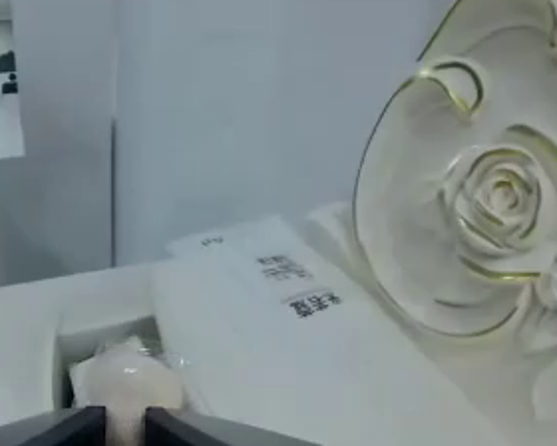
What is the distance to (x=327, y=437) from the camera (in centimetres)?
11.8

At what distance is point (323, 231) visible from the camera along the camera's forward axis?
0.23 meters

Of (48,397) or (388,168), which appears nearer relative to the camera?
(48,397)

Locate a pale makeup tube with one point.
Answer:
(124, 393)

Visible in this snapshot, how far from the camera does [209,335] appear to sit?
0.14m

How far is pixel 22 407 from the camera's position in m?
0.14

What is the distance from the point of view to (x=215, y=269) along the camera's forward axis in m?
0.19

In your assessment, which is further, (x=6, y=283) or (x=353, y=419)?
(x=6, y=283)

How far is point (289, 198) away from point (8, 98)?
1719 mm

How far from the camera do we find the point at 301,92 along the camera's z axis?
28.3 cm

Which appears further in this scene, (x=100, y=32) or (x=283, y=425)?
(x=100, y=32)

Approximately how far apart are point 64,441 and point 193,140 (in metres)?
0.42

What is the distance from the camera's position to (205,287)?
0.572 feet

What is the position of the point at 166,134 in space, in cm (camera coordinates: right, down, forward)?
(-18.1, -15.7, 48.6)

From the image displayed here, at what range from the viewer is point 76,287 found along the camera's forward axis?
0.25 m

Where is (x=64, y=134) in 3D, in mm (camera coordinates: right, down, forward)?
(-495, -239, 595)

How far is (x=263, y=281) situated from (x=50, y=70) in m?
0.71
